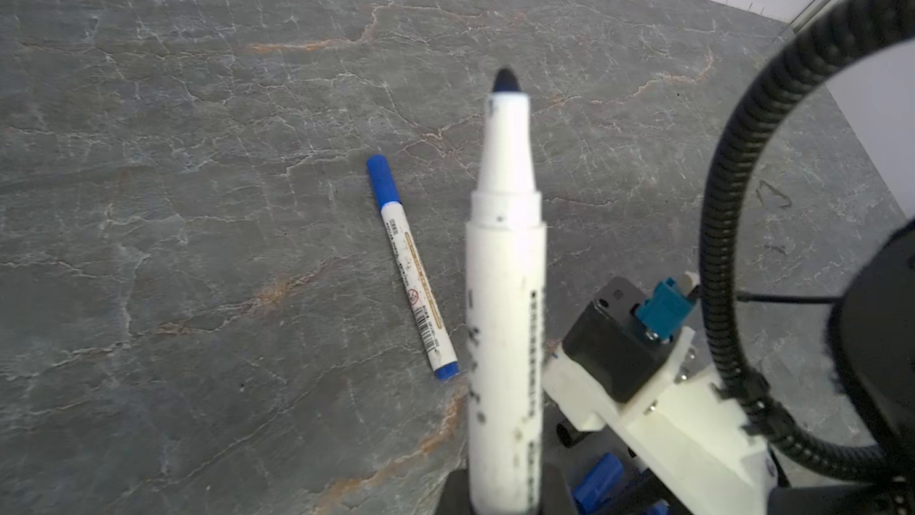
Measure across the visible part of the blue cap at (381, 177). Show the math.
Real size ≈ 3.2 cm
Opposite edges: (374, 155), (389, 202)
Size in pixels = √((389 − 374)² + (202 − 155)²) = 49 px
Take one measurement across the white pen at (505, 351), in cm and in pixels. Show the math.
Real size ≈ 1.1 cm
Opposite edges: (469, 350), (542, 352)
Size in pixels = √((542 − 469)² + (352 − 350)²) = 73 px
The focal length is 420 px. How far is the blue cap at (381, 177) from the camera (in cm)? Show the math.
Distance = focal length × real size / size in pixels = 420 × 3.2 / 49 = 27.4 cm
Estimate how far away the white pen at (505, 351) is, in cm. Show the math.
Distance = focal length × real size / size in pixels = 420 × 1.1 / 73 = 6.3 cm
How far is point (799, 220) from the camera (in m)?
0.419
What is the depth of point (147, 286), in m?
0.204
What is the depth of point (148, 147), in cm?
23.0
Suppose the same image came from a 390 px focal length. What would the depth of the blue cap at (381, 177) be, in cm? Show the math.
Distance = focal length × real size / size in pixels = 390 × 3.2 / 49 = 25.5 cm
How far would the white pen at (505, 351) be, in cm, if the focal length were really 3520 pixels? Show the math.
Distance = focal length × real size / size in pixels = 3520 × 1.1 / 73 = 53.0 cm
